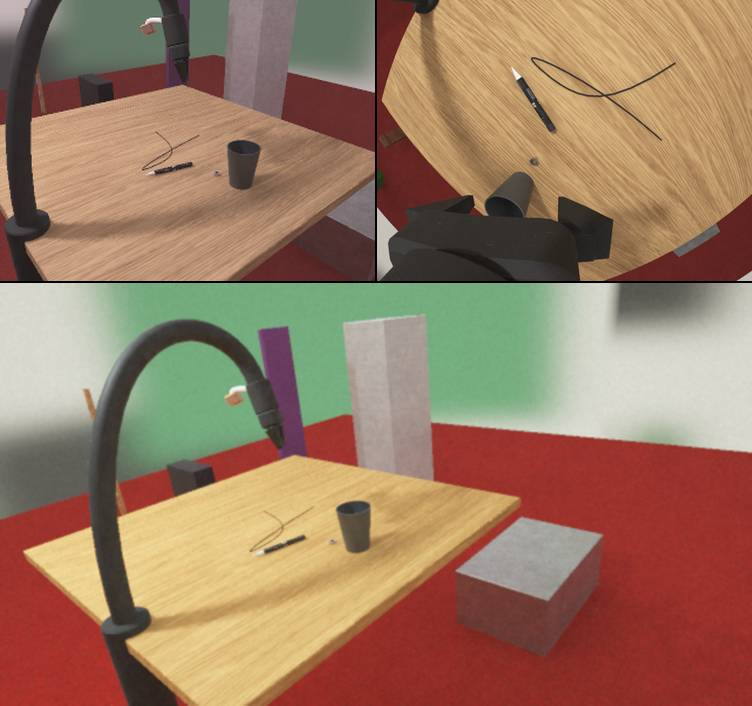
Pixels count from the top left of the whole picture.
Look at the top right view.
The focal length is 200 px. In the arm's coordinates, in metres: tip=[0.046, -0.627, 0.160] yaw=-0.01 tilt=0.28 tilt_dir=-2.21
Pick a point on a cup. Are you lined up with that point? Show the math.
Cup: pixel (512, 192)
Going straight down, the gripper lands at: (563, 117)
Error right in the picture ≈ -0.086 m
Error up in the picture ≈ -0.123 m
Picture right, in the arm's axes = (cos(yaw), sin(yaw)) = (cos(-0.01), sin(-0.01)) = (1.000, -0.010)
Picture up, in the arm's axes = (-sin(yaw), cos(yaw)) = (0.010, 1.000)
Move = error right × picture right + error up × picture up = -0.086 × (1.000, -0.010) + (-0.123) × (0.010, 1.000) = (-0.087, -0.122) m
New position = tip + move = (0.046, -0.627) + (-0.087, -0.122) = (-0.041, -0.749) m
Length of the move = √((-0.087)² + (-0.122)²) = 0.150 m
Lined up (within 0.02 m)? 0.150 ≥ 0.02, so no
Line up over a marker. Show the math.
Marker: pixel (534, 101)
Going straight down, the gripper lands at: (563, 117)
Error right in the picture ≈ -0.051 m
Error up in the picture ≈ 0.033 m
Picture right, in the arm's axes = (cos(yaw), sin(yaw)) = (cos(-0.01), sin(-0.01)) = (1.000, -0.010)
Picture up, in the arm's axes = (-sin(yaw), cos(yaw)) = (0.010, 1.000)
Move = error right × picture right + error up × picture up = -0.051 × (1.000, -0.010) + 0.033 × (0.010, 1.000) = (-0.051, 0.034) m
New position = tip + move = (0.046, -0.627) + (-0.051, 0.034) = (-0.005, -0.593) m
Length of the move = √((-0.051)² + 0.034²) = 0.061 m
Lined up before moving (within 0.02 m)? 0.061 ≥ 0.02, so no
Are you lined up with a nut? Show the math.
Nut: pixel (532, 162)
Going straight down, the gripper lands at: (563, 117)
Error right in the picture ≈ -0.068 m
Error up in the picture ≈ -0.101 m
Picture right, in the arm's axes = (cos(yaw), sin(yaw)) = (cos(-0.01), sin(-0.01)) = (1.000, -0.010)
Picture up, in the arm's axes = (-sin(yaw), cos(yaw)) = (0.010, 1.000)
Move = error right × picture right + error up × picture up = -0.068 × (1.000, -0.010) + (-0.101) × (0.010, 1.000) = (-0.069, -0.100) m
New position = tip + move = (0.046, -0.627) + (-0.069, -0.100) = (-0.023, -0.727) m
Length of the move = √((-0.069)² + (-0.100)²) = 0.121 m
Lined up (within 0.02 m)? 0.121 ≥ 0.02, so no
